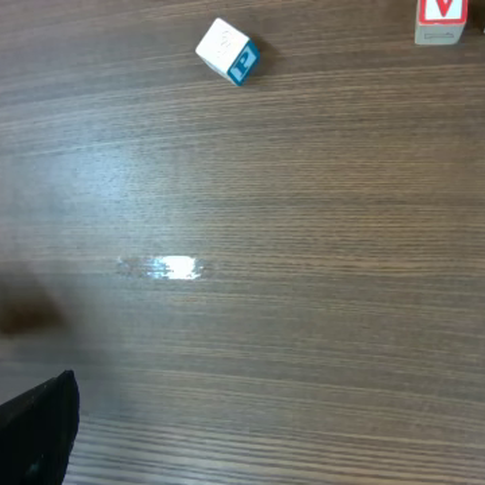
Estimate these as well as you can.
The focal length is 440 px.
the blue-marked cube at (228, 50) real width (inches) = 1.6
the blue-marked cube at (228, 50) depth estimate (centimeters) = 31.4
